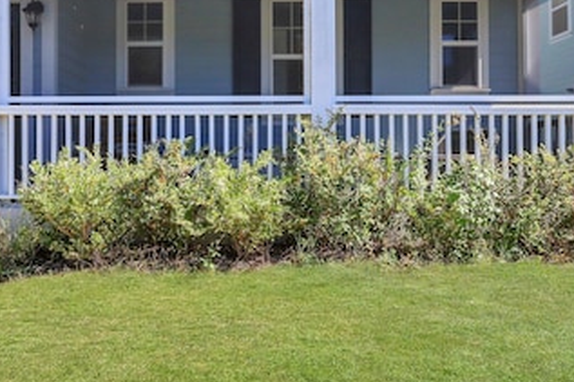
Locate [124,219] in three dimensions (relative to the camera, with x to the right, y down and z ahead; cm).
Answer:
(-131, 23, 516)

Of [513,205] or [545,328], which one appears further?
[513,205]

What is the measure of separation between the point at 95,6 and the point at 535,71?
676cm

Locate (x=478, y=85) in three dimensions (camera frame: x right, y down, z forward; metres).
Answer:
(2.89, -1.60, 10.01)

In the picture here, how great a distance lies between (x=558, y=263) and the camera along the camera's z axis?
5240 millimetres

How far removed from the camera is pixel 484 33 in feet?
32.9

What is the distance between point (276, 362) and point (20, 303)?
6.37 ft

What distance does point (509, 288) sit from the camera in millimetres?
4595

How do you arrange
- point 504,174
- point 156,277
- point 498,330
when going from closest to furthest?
point 498,330, point 156,277, point 504,174

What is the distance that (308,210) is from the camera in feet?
17.9

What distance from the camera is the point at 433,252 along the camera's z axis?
529 cm

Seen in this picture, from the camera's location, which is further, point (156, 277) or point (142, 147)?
point (142, 147)

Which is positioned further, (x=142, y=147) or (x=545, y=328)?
(x=142, y=147)

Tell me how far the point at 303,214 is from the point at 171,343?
206 centimetres

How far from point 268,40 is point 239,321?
21.4ft

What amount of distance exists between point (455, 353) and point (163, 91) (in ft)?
23.0

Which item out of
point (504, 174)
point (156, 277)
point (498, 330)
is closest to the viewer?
point (498, 330)

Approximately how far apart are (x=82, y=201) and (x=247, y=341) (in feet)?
6.79

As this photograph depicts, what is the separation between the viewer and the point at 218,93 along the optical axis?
9.74 meters

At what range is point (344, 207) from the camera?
213 inches

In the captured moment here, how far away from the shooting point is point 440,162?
710cm

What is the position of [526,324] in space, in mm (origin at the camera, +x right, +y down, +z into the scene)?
(1375, 767, 3961)

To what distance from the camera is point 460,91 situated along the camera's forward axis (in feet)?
32.7
